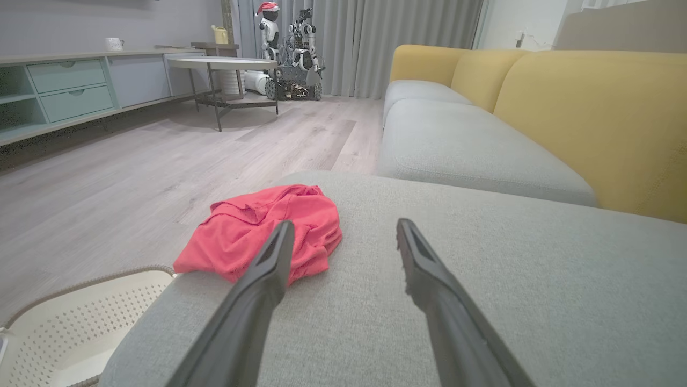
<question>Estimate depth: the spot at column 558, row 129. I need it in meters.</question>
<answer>About 0.917 m.</answer>
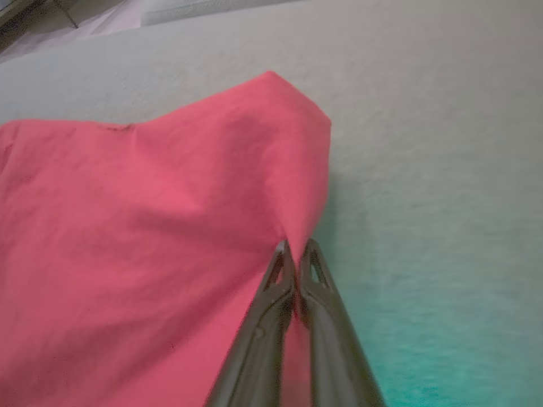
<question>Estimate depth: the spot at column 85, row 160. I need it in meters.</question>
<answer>About 0.150 m.</answer>
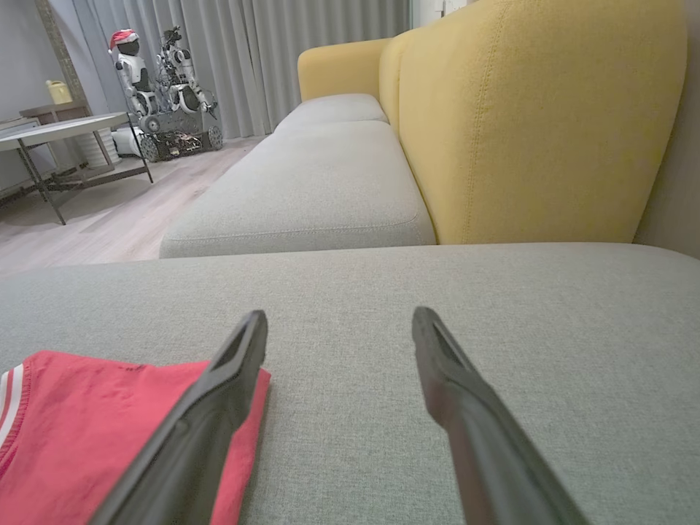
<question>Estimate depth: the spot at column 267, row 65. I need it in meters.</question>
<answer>About 3.542 m.</answer>
